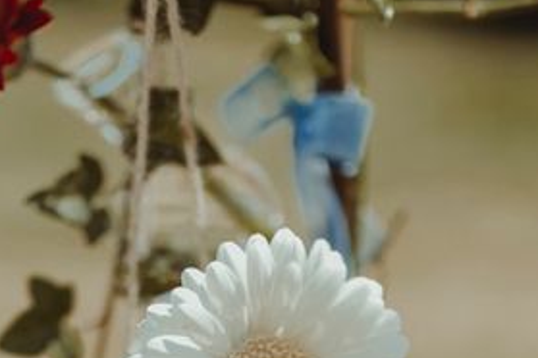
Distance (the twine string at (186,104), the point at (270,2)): 0.117 meters.
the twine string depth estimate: 0.744 meters.
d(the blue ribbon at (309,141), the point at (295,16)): 0.061 meters.
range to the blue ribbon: 0.810 meters.
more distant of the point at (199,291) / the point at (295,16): The point at (295,16).
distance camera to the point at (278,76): 0.842 meters.
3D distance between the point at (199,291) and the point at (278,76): 0.165 meters.
